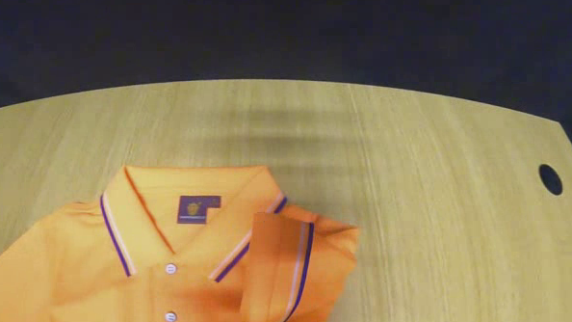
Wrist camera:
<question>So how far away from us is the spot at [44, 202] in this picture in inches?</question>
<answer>11.3 inches</answer>
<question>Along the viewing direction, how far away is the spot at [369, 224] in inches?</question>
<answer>11.1 inches</answer>
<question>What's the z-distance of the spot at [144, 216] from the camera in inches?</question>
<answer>10.1 inches</answer>
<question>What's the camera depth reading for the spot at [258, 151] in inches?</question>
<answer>12.8 inches</answer>
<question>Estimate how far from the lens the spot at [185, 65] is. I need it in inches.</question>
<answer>14.4 inches</answer>
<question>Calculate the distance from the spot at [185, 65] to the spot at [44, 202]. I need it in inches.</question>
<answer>10.3 inches</answer>
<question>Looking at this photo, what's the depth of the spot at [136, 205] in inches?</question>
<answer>10.4 inches</answer>
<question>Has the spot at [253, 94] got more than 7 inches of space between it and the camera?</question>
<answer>Yep</answer>
